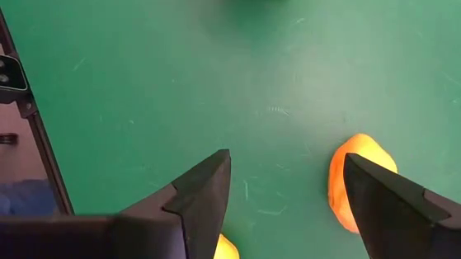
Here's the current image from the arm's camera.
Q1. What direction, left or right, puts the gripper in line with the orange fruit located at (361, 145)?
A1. Right.

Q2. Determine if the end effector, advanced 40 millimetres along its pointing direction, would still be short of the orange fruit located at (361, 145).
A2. Yes.

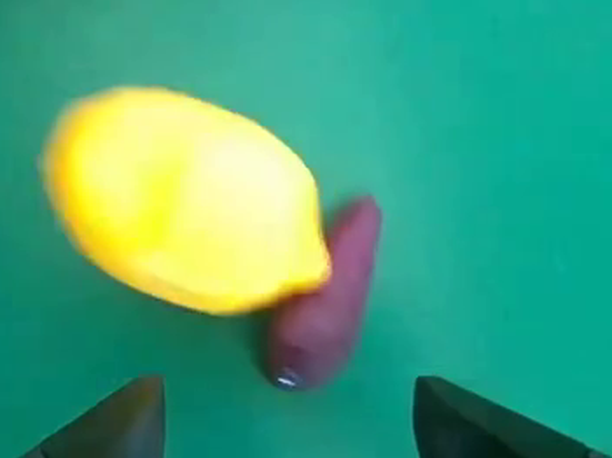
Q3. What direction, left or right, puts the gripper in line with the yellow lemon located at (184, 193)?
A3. Left.

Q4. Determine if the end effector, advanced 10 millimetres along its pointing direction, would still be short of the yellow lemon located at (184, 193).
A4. Yes.

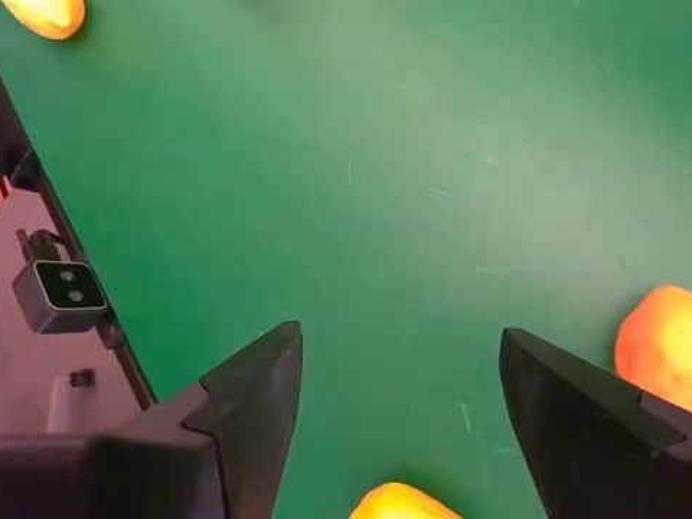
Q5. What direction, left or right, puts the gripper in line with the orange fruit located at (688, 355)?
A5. Right.

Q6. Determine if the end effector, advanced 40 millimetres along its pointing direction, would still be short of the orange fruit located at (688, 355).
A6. Yes.

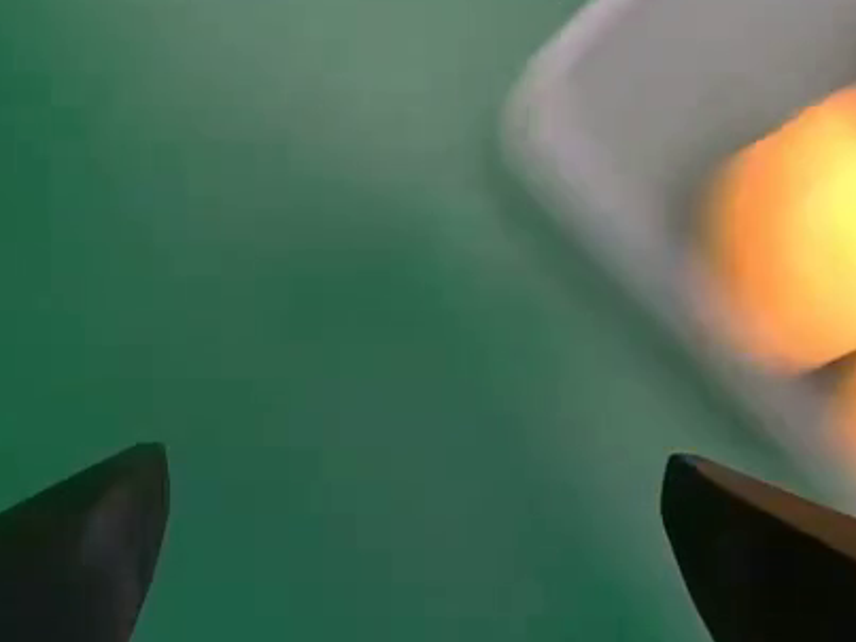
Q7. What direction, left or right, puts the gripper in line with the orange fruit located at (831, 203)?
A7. Right.

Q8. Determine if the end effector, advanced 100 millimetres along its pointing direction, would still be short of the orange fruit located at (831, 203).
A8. No.

